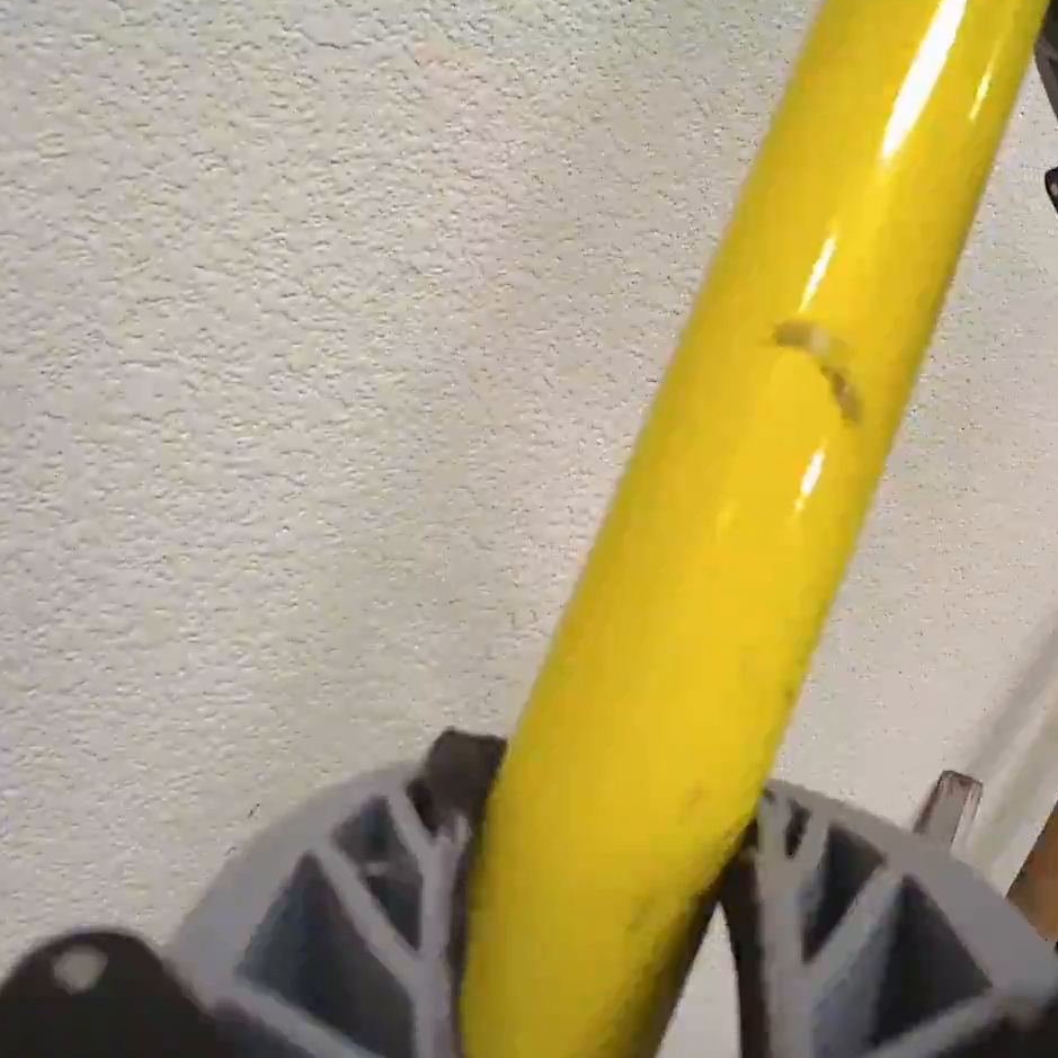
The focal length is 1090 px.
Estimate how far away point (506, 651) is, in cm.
38.8
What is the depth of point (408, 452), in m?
0.337
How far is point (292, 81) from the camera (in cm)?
28.0
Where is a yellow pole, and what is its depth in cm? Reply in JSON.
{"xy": [656, 718], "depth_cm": 10.3}
